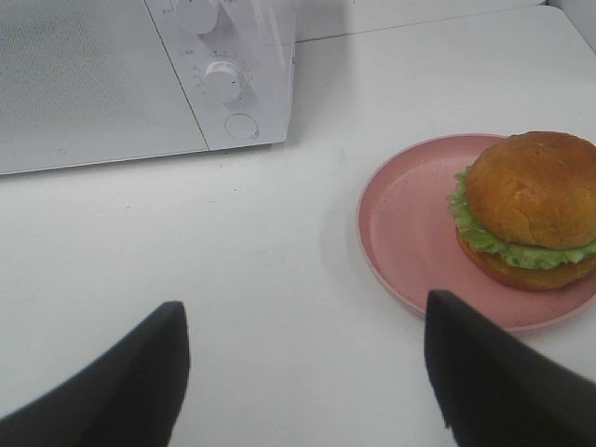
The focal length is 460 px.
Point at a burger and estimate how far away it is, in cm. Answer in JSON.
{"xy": [522, 205], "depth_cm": 32.5}
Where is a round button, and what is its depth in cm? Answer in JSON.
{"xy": [240, 126], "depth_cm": 50.2}
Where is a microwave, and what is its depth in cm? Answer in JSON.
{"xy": [108, 79], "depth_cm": 46.3}
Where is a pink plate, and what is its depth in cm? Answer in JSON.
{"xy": [406, 225], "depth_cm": 43.6}
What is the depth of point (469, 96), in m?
0.550
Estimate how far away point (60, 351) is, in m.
0.409
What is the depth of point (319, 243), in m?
0.442
